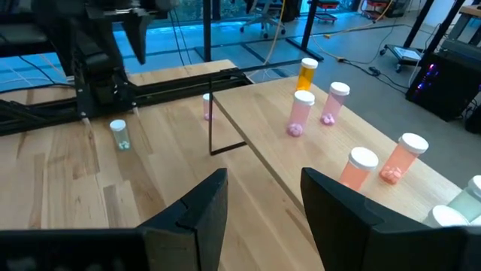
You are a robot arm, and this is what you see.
From the camera's view, would pushing the salmon-pink bottle near (413, 145) on its left side make it slide toward the white-capped pink bottle near (340, 89)? No.
Does a push to the right in the image carry the white-capped pink bottle near (340, 89) away from or toward the salmon-pink bottle near (413, 145)? Toward.
